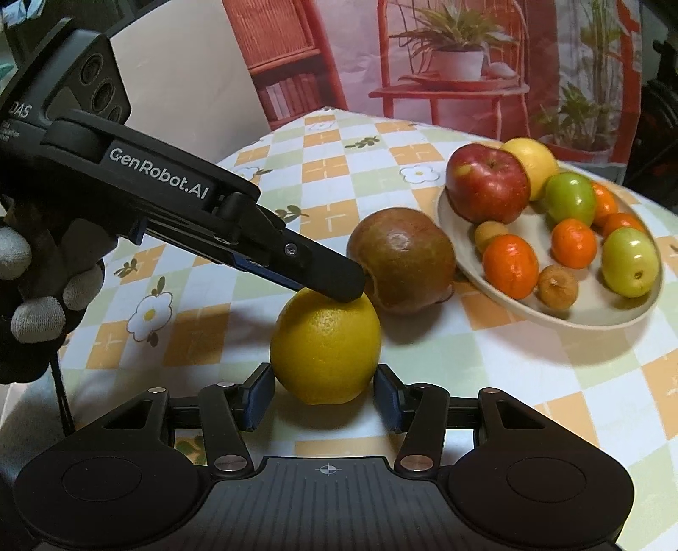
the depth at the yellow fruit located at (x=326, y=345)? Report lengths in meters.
Its depth is about 0.120 meters.

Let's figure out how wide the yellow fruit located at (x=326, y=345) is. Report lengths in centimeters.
I'd estimate 4.6 centimeters.

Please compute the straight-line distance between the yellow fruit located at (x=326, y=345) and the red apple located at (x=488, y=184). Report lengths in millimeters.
Around 156 millimeters, point to point.

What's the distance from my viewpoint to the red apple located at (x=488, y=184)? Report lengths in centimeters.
About 18.2 centimeters from the camera.

